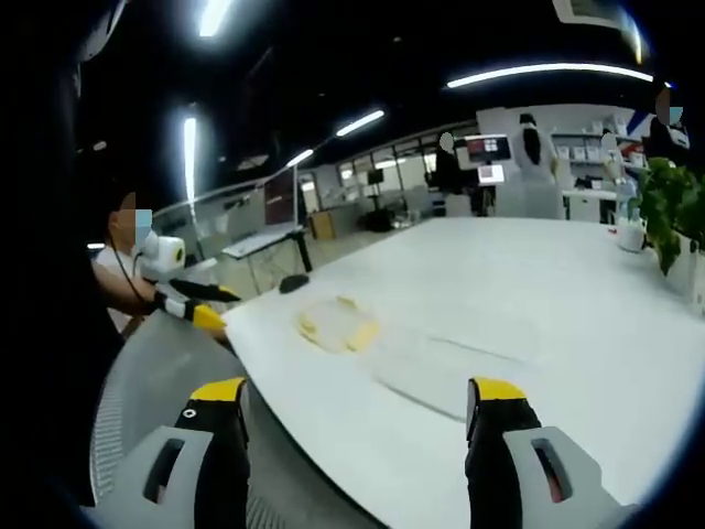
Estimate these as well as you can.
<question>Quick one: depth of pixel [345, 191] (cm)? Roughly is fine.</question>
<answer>498</answer>
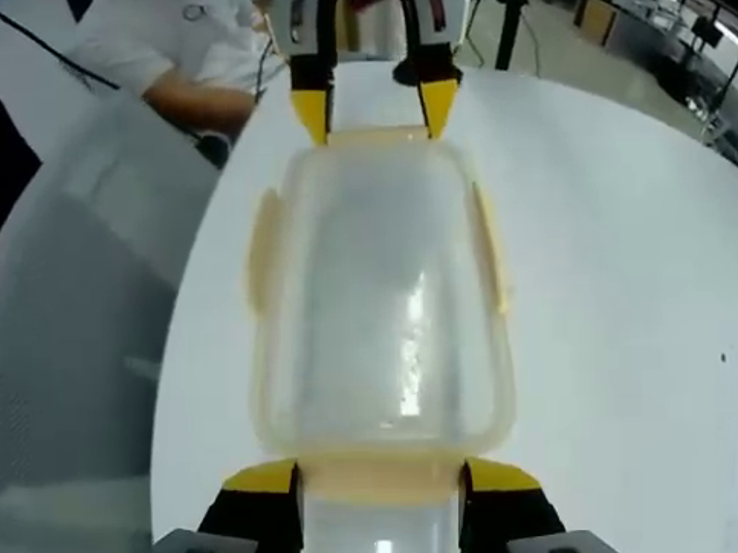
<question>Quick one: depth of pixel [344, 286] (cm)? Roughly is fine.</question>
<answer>20</answer>
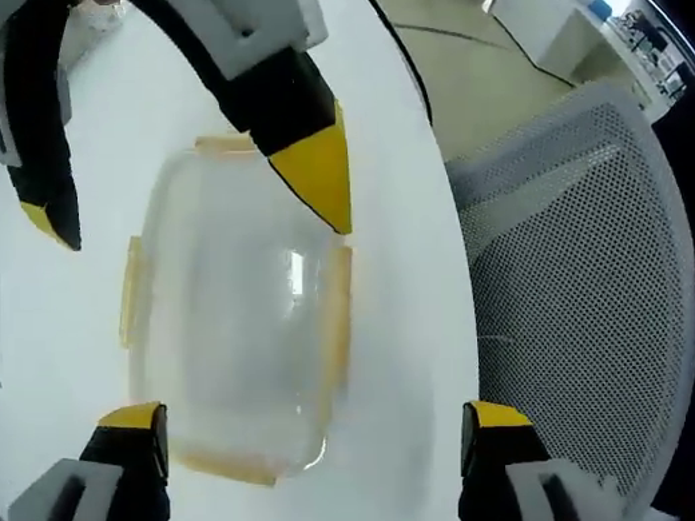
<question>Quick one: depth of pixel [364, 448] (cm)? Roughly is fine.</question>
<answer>18</answer>
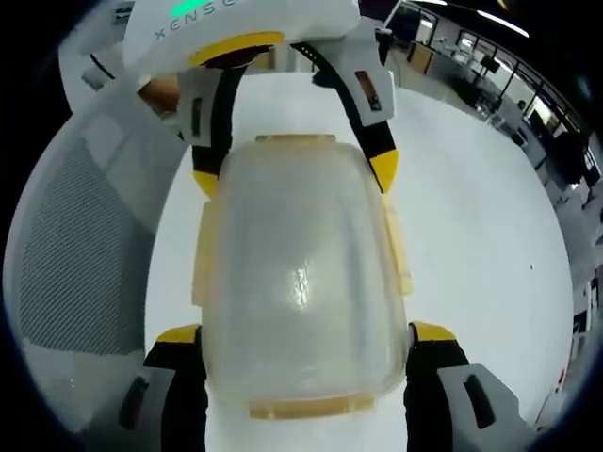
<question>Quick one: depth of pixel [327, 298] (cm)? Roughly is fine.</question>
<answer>10</answer>
